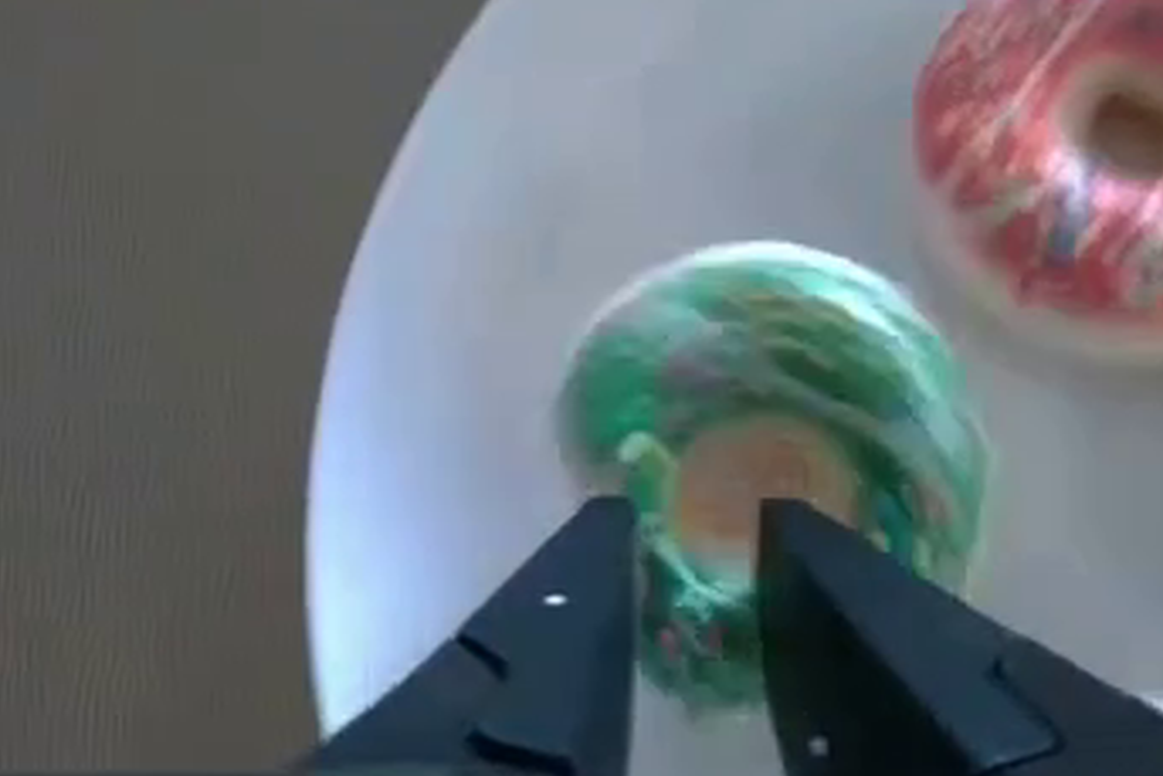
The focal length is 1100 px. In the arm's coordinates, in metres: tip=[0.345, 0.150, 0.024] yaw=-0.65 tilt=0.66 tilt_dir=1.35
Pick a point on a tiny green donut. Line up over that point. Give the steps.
Tiny green donut: pixel (774, 432)
Going straight down, the gripper lands at: (723, 539)
Gap right in the image ≈ 0.007 m
Gap up in the image ≈ 0.011 m
Image right, in the arm's axes = (cos(yaw), sin(yaw)) = (cos(-0.65), sin(-0.65)) = (0.796, -0.605)
Image up, in the arm's axes = (-sin(yaw), cos(yaw)) = (0.605, 0.796)
Move = gap right × image right + gap up × image up = 0.007 × (0.796, -0.605) + 0.011 × (0.605, 0.796) = (0.012, 0.005) m
Target = tip + move = (0.345, 0.150) + (0.012, 0.005) = (0.357, 0.155) m
Distance to move = √(0.012² + 0.005²) = 0.013 m
Already lined up (within 0.02 m)? 0.013 < 0.02, so yes
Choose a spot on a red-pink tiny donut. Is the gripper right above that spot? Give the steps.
Red-pink tiny donut: pixel (1144, 79)
Going straight down, the gripper lands at: (723, 539)
Gap right in the image ≈ 0.046 m
Gap up in the image ≈ 0.048 m
Image right, in the arm's axes = (cos(yaw), sin(yaw)) = (cos(-0.65), sin(-0.65)) = (0.796, -0.605)
Image up, in the arm's axes = (-sin(yaw), cos(yaw)) = (0.605, 0.796)
Move = gap right × image right + gap up × image up = 0.046 × (0.796, -0.605) + 0.048 × (0.605, 0.796) = (0.066, 0.010) m
Target = tip + move = (0.345, 0.150) + (0.066, 0.010) = (0.411, 0.160) m
Distance to move = √(0.066² + 0.010²) = 0.067 m
Lined up (within 0.02 m)? 0.067 ≥ 0.02, so no
